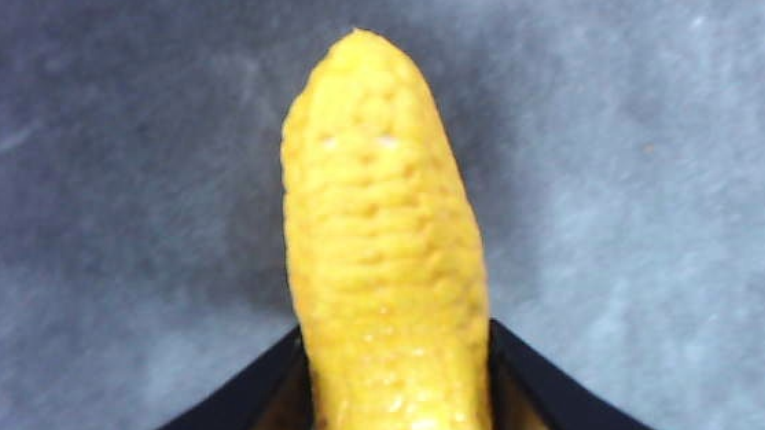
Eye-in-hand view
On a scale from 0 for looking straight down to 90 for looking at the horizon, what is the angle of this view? around 12 deg
